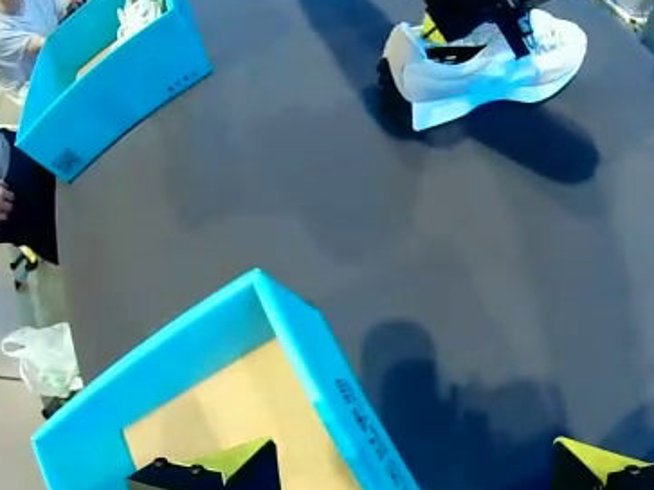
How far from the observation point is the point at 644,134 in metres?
0.357

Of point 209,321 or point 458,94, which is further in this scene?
point 458,94

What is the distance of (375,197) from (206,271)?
20.3 cm

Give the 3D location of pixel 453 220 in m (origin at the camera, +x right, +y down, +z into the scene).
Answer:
(0.126, -0.026, 0.371)

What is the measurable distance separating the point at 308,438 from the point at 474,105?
39.9cm

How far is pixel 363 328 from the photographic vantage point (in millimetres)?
354

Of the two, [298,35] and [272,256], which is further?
[298,35]

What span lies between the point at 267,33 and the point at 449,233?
0.439 meters

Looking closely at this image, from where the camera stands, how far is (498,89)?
37.7 centimetres

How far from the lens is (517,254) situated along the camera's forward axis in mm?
344

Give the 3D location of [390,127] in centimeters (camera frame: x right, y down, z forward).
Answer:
(6.8, -13.9, 42.6)

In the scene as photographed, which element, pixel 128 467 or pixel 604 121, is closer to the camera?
pixel 128 467

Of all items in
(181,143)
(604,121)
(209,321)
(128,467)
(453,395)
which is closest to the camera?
(209,321)

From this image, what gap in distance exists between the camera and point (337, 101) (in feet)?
1.497

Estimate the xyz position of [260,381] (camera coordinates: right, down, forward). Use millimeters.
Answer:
(-70, 129, 355)

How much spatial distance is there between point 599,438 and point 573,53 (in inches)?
17.71

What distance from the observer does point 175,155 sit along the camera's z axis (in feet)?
1.604

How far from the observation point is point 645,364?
273 millimetres

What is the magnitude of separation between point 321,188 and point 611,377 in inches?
14.37

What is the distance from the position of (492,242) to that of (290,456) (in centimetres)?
29.1

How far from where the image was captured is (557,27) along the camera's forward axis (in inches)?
13.91

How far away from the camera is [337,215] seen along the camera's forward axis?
0.400m

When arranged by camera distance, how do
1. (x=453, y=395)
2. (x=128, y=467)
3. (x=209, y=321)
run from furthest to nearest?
(x=128, y=467), (x=453, y=395), (x=209, y=321)
